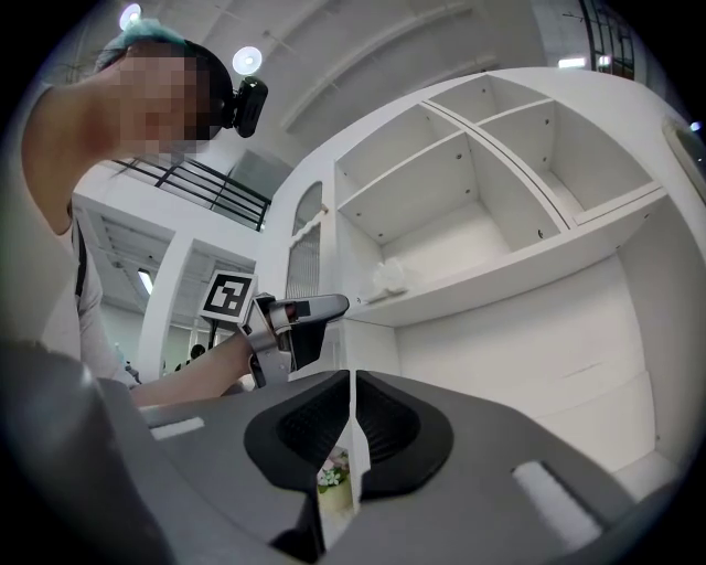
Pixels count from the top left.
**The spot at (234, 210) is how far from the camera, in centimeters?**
About 225.6 centimeters

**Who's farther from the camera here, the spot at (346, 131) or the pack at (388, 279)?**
The spot at (346, 131)

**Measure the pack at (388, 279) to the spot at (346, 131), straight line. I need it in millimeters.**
About 2002 millimeters

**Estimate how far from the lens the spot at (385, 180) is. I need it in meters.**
About 0.388 meters

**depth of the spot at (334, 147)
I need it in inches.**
About 57.2 inches

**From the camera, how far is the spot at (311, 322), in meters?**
About 0.213 meters

